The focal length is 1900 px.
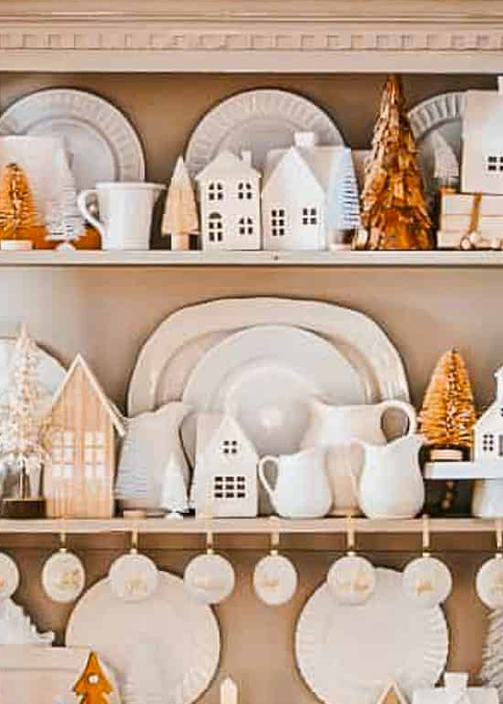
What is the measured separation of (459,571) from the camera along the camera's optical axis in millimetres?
3236

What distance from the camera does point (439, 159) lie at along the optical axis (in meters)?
3.17

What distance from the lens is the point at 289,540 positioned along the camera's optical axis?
3.22 meters

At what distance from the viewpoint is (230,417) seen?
312 centimetres

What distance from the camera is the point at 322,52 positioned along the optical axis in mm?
3063

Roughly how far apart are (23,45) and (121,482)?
28.6 inches

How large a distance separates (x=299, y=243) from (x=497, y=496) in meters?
0.53

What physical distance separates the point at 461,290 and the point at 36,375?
0.73 m

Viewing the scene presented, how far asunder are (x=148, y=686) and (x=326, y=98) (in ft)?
3.41

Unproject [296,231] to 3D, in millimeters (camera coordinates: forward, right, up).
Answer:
(3133, 74, 197)

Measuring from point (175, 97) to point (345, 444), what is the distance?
0.65m

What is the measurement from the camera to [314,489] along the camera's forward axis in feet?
10.2

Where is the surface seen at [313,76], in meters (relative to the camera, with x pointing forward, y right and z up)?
(3.23, 0.10, 0.46)

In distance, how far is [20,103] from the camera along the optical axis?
321 cm

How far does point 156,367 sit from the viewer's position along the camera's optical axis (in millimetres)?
3198

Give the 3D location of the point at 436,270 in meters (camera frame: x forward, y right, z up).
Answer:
(3.24, 0.31, 0.14)

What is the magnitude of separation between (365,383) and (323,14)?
2.02 feet

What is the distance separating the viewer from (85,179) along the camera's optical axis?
10.5ft
